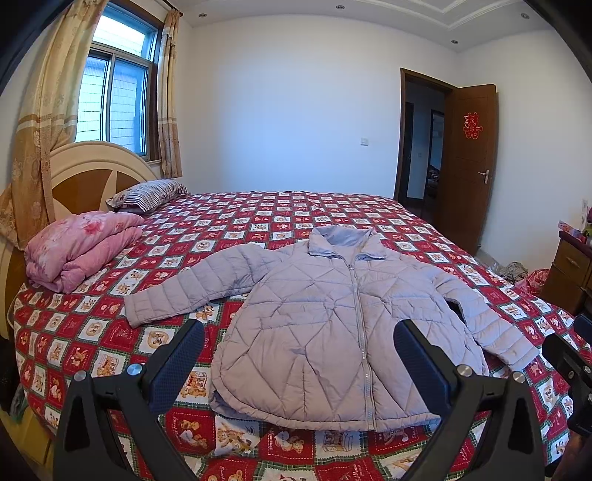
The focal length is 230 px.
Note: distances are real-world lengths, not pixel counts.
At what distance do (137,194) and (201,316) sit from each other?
45.01 inches

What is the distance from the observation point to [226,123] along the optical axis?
205.2cm

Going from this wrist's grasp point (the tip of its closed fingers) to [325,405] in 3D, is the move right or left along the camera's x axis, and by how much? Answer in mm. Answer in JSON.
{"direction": "right", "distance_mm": 39}

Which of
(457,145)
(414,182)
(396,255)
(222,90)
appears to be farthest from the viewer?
(414,182)

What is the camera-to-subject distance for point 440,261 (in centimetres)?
71.4

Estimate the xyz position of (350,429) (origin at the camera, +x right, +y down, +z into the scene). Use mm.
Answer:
(73, 243, 245)

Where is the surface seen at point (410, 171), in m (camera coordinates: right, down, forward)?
(2.213, -1.645, 3.912)

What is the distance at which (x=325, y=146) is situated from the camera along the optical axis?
2.28 meters

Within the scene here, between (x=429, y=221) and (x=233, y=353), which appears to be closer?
(x=233, y=353)

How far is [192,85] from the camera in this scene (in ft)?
5.83

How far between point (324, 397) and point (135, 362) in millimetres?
353

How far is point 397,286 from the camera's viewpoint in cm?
48.0

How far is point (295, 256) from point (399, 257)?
34.6 centimetres

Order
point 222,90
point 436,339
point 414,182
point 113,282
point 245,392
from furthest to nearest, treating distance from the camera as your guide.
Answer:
point 414,182
point 222,90
point 113,282
point 436,339
point 245,392

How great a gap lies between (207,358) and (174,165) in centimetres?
206.7

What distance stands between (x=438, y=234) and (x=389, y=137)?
6.043ft

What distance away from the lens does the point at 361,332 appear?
0.40 metres

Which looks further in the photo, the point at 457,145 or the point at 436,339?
the point at 457,145

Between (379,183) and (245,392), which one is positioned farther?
(379,183)

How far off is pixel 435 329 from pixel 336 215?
0.87 m

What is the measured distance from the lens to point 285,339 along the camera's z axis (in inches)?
15.09

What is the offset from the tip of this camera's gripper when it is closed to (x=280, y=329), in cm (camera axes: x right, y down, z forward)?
(-3.3, 10.2, 27.5)

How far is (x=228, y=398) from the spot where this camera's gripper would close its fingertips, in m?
0.24

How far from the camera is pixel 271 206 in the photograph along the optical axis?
125.8cm

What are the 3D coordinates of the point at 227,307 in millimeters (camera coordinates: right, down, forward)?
(-166, 123, 509)

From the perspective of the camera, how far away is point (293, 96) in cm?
199.4

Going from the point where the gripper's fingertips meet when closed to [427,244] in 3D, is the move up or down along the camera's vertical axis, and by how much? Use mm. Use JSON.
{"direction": "up", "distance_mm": 81}
